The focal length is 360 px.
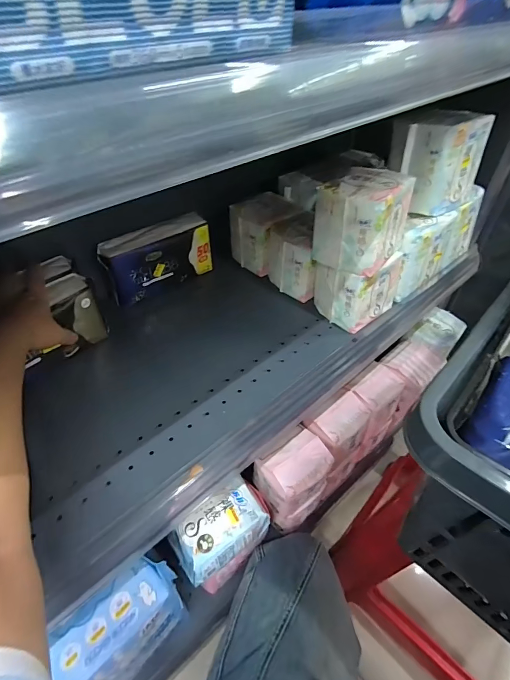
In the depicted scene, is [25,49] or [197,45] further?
[197,45]

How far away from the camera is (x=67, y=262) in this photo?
0.48m

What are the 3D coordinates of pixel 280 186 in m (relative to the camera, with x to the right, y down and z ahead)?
(0.045, -0.274, 0.638)

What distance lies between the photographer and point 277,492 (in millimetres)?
525

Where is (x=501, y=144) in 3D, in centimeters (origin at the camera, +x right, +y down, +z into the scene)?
(42.0, -33.3, 61.0)

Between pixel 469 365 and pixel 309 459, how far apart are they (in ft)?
1.14

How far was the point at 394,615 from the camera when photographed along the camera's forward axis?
1.943 feet

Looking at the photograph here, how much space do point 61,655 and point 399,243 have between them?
63.4 cm

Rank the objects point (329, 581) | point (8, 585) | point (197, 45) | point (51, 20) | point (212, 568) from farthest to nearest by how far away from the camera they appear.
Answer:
1. point (329, 581)
2. point (212, 568)
3. point (8, 585)
4. point (197, 45)
5. point (51, 20)

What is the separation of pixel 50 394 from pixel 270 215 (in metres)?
0.41

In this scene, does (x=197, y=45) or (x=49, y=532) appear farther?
(x=49, y=532)

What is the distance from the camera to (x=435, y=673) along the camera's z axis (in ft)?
1.82

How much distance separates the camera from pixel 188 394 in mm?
452

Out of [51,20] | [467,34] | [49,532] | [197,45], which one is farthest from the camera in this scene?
[49,532]

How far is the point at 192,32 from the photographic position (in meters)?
0.15

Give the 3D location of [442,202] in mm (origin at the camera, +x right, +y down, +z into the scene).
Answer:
(271, -198, 515)

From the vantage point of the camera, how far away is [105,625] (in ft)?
1.32

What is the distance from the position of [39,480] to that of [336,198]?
1.459ft

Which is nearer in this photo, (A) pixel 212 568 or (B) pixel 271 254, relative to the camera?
(A) pixel 212 568

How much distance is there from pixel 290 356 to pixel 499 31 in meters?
0.38

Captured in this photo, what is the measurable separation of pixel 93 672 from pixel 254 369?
0.37 meters

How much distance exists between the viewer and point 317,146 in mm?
794

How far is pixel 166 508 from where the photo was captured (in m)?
0.36
